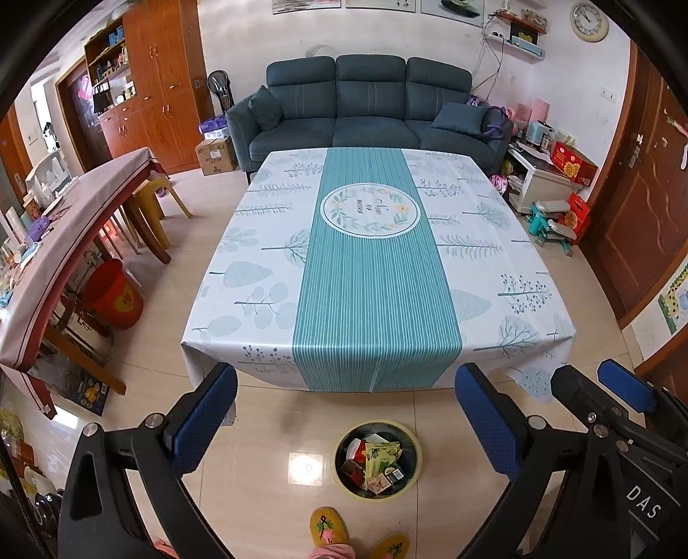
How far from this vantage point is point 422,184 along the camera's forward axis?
585mm

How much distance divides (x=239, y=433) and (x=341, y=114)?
227.8cm

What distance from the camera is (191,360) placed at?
0.364 meters

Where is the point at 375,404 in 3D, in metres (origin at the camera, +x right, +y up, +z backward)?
(0.118, -0.408, -0.891)

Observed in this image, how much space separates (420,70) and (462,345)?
7.418 feet

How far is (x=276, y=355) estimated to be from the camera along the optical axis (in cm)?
34.1

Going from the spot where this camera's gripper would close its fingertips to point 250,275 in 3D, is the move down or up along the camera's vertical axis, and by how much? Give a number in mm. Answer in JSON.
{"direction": "up", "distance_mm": 60}

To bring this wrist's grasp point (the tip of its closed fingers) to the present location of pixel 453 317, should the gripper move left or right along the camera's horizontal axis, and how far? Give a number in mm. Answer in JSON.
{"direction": "right", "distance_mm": 159}

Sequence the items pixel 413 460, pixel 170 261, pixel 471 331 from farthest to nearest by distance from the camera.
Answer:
pixel 170 261, pixel 413 460, pixel 471 331

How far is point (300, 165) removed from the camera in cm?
65.9

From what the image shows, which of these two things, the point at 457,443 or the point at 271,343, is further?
the point at 457,443

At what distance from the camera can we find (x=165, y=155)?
2027 mm

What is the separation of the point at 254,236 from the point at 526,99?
9.579ft

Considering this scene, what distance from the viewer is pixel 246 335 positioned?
345mm

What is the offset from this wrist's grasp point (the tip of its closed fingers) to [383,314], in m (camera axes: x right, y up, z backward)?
(0.057, 0.003, -0.232)

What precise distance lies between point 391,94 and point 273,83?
996 millimetres

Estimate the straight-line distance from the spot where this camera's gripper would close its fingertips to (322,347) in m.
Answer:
0.209

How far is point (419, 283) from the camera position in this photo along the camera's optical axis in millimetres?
395

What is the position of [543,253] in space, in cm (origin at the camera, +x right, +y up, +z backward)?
(133.2, 25.5, -137.8)

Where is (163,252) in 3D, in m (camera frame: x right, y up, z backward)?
(-1.091, 0.235, -1.328)

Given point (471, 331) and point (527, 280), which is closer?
point (471, 331)

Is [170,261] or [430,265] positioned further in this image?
[170,261]

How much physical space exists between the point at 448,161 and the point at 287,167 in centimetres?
47.0

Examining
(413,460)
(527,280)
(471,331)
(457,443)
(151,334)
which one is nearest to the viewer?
(471,331)

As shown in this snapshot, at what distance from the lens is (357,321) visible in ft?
1.171

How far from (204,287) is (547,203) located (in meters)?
2.044

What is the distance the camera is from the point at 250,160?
165.6cm
